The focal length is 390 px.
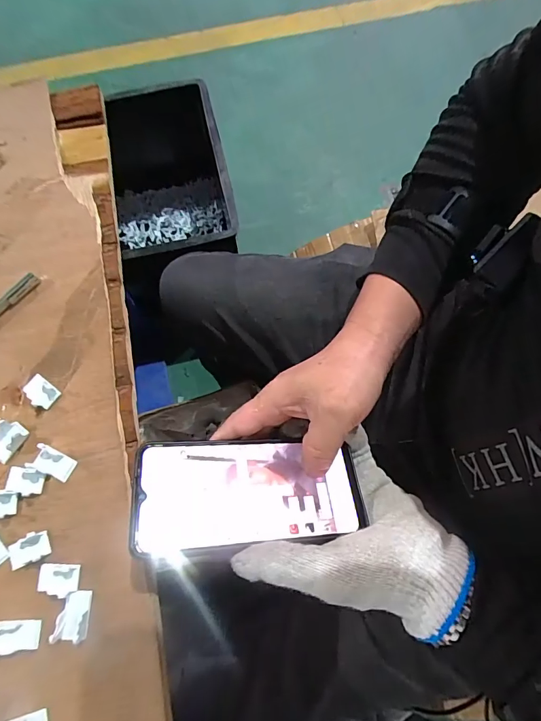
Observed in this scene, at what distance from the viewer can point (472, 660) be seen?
0.771ft

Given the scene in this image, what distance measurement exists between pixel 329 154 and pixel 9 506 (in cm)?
124.9

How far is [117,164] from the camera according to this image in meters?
1.035

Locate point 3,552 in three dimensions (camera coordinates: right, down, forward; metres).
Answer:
(-0.201, 0.145, 0.295)

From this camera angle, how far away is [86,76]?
1252mm

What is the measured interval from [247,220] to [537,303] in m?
0.927

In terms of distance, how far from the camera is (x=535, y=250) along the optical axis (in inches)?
9.18

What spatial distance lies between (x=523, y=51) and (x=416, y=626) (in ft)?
1.218

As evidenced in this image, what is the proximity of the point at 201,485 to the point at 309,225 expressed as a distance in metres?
0.954

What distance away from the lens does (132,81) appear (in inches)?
51.33

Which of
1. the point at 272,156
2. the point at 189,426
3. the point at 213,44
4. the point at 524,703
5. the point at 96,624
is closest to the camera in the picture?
the point at 524,703

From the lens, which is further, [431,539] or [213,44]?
[213,44]

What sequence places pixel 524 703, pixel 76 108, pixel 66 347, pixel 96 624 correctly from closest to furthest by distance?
1. pixel 524 703
2. pixel 96 624
3. pixel 66 347
4. pixel 76 108

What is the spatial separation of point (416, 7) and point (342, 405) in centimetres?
163.9

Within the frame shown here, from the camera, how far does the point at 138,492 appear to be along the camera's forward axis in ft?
0.856

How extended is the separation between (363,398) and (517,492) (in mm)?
119

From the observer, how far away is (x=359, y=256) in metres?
0.435

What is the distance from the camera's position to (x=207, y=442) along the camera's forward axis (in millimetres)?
290

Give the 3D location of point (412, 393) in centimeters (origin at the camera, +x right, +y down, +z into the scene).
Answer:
(14.5, 3.4, 39.8)

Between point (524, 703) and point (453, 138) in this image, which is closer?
point (524, 703)

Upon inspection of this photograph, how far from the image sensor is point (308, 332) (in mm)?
442

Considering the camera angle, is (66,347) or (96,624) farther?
(66,347)

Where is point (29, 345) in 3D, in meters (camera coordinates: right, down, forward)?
(-0.210, -0.013, 0.341)
